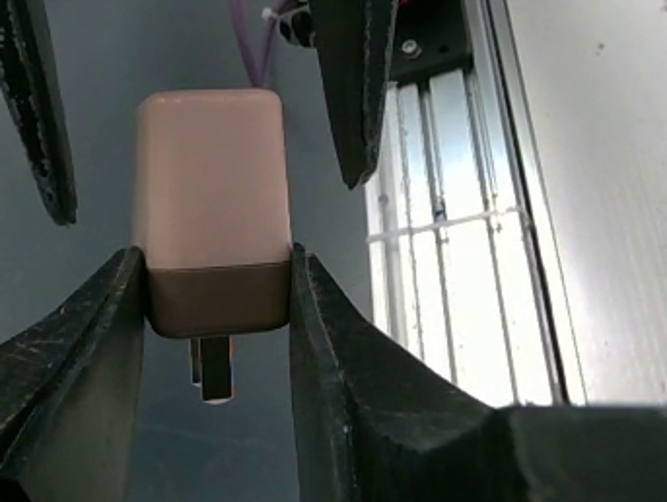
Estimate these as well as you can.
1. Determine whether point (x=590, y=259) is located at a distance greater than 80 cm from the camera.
nope
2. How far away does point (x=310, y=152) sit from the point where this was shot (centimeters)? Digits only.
50.8
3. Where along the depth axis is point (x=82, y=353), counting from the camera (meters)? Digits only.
0.091
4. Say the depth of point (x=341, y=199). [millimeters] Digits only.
482
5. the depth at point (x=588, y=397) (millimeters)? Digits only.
378
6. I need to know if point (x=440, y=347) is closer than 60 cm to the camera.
yep
